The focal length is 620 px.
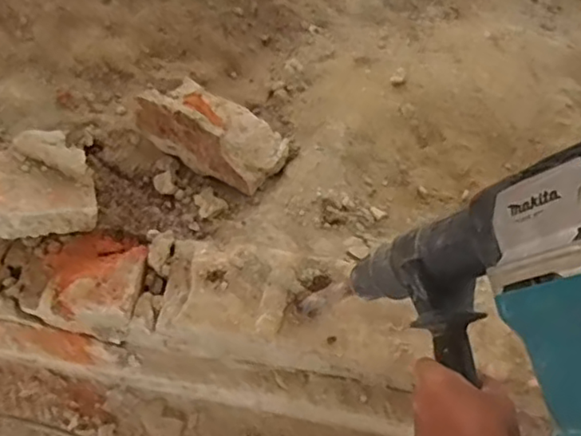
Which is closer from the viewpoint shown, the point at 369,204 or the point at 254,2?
the point at 369,204

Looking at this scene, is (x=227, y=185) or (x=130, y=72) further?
(x=130, y=72)

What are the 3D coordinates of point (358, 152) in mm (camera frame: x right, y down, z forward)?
(102, -97, 927)

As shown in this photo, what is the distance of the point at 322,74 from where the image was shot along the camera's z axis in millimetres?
1030

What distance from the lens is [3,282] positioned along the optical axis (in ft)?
2.74

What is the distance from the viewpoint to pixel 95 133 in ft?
3.18

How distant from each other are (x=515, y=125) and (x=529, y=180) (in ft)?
1.86

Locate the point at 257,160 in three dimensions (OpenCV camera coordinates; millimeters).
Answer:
(-48, -85, 910)

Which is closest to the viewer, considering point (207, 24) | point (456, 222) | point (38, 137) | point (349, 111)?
point (456, 222)

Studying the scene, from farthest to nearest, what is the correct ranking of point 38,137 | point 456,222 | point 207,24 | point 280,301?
1. point 207,24
2. point 38,137
3. point 280,301
4. point 456,222

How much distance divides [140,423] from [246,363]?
328 millimetres

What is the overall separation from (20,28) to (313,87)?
0.50 m

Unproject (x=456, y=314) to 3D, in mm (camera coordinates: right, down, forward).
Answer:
(142, 82, 529)

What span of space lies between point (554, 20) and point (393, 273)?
754 mm

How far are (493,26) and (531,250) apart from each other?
29.53 inches

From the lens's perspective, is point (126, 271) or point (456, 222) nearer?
point (456, 222)

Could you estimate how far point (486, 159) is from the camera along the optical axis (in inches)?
36.99

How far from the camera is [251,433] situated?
44.50 inches

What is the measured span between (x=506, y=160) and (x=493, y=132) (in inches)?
1.79

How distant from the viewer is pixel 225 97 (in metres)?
1.01

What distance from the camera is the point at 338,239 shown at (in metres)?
0.84

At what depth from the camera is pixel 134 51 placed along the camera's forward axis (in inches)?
40.88

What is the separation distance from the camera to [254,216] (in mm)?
870
